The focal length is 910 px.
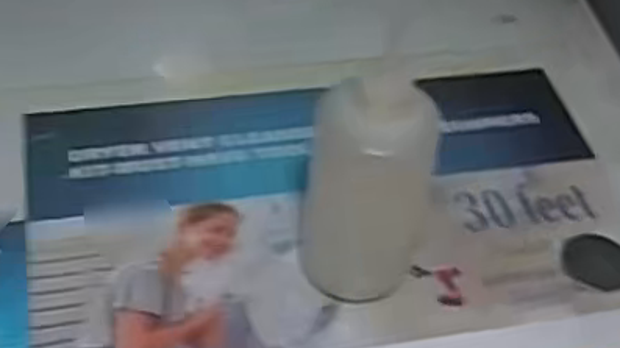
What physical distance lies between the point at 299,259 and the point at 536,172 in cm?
21.2

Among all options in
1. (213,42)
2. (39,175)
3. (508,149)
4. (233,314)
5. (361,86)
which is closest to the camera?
(361,86)

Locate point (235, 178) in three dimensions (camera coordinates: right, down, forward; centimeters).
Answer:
(-5.6, 0.4, 68.4)

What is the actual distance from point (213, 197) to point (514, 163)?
0.242 metres

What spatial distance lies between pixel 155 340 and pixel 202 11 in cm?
47.8

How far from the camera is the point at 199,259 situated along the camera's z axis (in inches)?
24.32

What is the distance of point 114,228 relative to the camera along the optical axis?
0.636 m

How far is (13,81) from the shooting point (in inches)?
33.35

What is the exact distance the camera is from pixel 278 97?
729 millimetres

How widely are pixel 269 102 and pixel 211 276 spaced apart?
0.173 metres

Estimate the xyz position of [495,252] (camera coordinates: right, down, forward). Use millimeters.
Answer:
(131, 55, 643)

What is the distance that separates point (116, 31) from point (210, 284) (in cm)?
40.9

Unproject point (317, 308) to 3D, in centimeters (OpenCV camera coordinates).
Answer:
(0.5, 8.8, 59.3)

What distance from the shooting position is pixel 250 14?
963 millimetres

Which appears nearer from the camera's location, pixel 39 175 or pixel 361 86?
pixel 361 86

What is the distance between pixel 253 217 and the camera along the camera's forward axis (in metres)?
0.651

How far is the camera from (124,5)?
92.8cm

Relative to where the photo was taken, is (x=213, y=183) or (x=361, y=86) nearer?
(x=361, y=86)

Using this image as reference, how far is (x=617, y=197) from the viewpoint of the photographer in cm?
69.2

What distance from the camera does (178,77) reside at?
3.116 feet

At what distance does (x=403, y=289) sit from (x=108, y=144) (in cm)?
24.7

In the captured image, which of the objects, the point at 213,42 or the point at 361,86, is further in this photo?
the point at 213,42

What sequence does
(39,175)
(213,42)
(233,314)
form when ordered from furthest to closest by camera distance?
(213,42) → (39,175) → (233,314)
